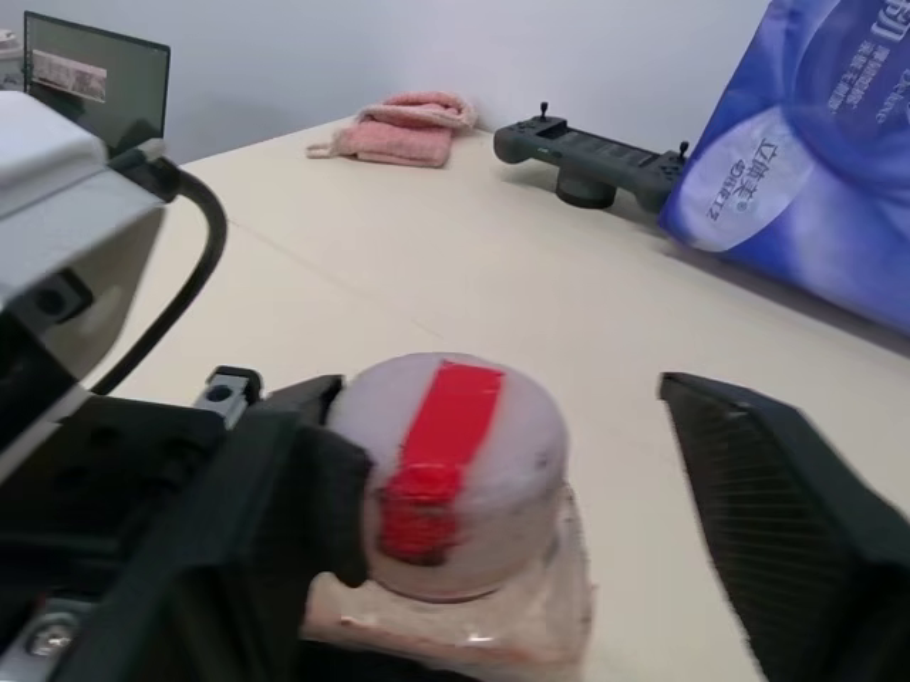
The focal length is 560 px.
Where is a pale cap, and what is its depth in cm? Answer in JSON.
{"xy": [451, 469], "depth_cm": 8.3}
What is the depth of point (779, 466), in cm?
6.9
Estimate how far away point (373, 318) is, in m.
0.404
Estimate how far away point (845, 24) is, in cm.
39.3
